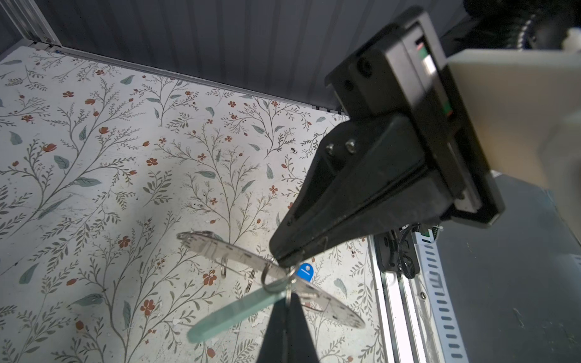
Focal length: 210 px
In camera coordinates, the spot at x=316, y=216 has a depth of 9.5 centimeters.
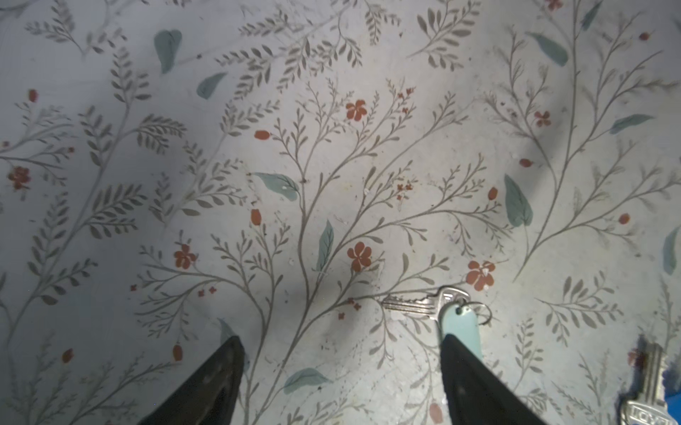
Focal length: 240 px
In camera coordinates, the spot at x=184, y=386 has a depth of 6.9 centimeters.
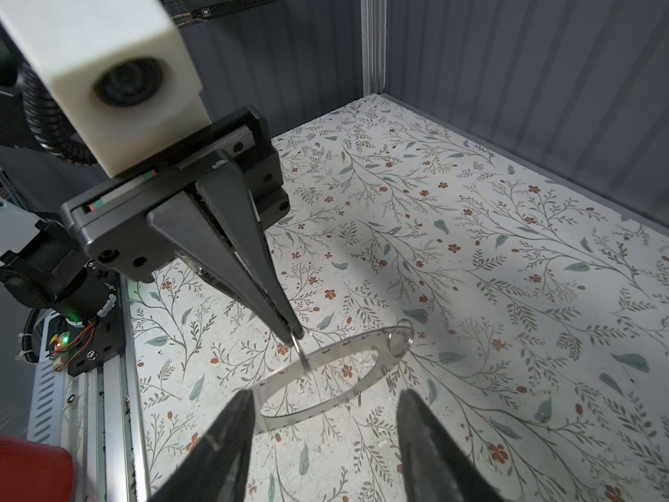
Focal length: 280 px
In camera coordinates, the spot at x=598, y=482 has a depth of 26.4 centimeters.
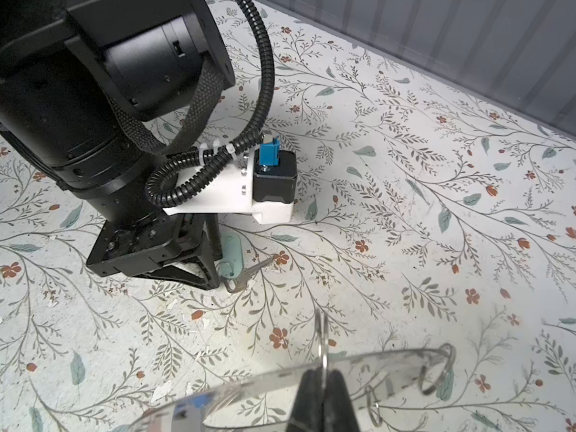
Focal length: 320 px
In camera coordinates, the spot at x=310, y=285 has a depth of 33.1 centimeters.
